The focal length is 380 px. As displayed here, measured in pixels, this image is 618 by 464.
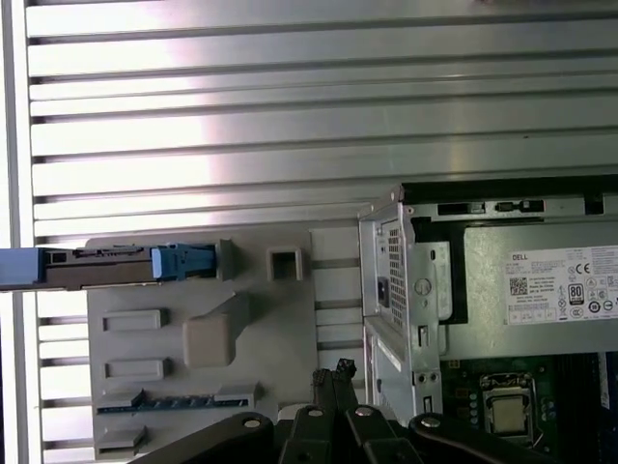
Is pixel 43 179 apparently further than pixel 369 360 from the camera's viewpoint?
Yes

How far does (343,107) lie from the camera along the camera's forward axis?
0.379m

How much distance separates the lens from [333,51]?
0.379 m

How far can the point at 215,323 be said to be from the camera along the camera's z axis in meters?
0.229

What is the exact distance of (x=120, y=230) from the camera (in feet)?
1.221

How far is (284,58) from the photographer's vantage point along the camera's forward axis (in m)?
0.378

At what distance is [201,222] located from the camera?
0.374 meters

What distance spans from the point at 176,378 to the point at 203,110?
0.260 meters

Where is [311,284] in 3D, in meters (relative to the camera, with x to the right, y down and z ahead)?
(0.004, 0.046, 0.370)

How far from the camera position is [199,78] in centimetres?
37.7

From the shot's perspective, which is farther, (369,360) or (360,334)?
(360,334)

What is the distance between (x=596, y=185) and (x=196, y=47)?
356mm

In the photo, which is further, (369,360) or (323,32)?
(323,32)

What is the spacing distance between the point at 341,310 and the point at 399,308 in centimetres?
10.5

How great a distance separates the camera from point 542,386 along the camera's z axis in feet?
1.175

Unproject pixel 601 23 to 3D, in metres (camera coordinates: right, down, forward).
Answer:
(0.297, -0.216, 0.384)

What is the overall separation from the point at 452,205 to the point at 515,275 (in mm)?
57

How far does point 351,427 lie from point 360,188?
0.957 ft

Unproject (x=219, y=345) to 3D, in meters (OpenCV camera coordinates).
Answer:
(-0.052, 0.064, 0.228)

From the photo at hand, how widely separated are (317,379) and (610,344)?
0.184 m

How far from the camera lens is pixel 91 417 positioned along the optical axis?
0.365 meters
